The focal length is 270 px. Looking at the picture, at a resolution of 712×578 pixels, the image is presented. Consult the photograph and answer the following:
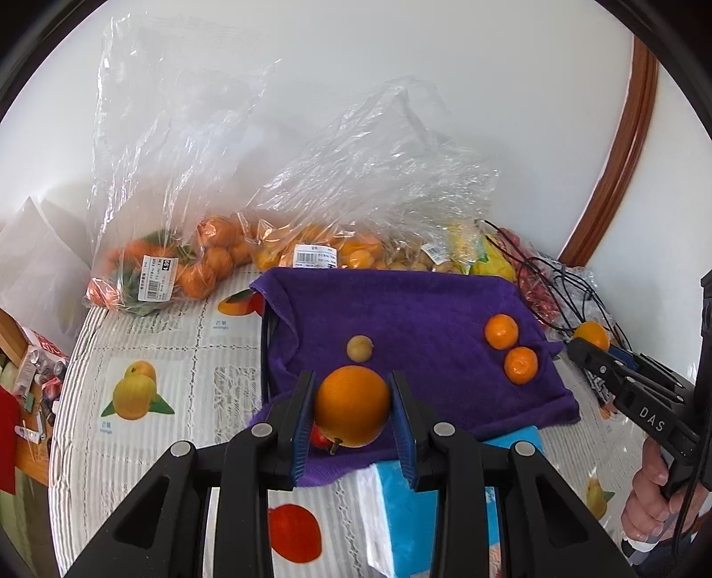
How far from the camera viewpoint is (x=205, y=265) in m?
0.28

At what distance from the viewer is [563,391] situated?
0.792 ft

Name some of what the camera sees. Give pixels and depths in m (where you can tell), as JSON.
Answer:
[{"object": "fruit-print cloth", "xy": [147, 356], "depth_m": 0.223}, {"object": "blue tissue pack", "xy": [427, 503], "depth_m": 0.136}, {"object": "purple towel", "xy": [423, 325], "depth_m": 0.318}, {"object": "red fruit", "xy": [319, 438]}, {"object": "small tan fruit", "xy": [359, 348], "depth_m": 0.258}]

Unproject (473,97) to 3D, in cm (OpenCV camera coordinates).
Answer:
(17.3, -30.3, 27.5)

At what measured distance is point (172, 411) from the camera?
19.7 centimetres

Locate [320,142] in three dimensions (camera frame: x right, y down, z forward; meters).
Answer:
(-0.032, -0.163, 0.232)

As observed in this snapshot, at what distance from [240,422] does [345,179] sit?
257mm

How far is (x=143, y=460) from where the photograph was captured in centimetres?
15.7

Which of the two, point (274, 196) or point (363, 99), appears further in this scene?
point (274, 196)

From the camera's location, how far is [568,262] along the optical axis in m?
0.55

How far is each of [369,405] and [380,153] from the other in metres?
0.25

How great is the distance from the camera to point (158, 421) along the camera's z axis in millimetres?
185

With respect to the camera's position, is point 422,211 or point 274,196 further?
point 422,211

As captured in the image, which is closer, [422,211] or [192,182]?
[192,182]

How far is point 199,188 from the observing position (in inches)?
7.51

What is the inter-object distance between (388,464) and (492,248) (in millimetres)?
371

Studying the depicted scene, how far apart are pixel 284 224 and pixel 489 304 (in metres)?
0.30

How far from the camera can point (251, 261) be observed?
1.129ft
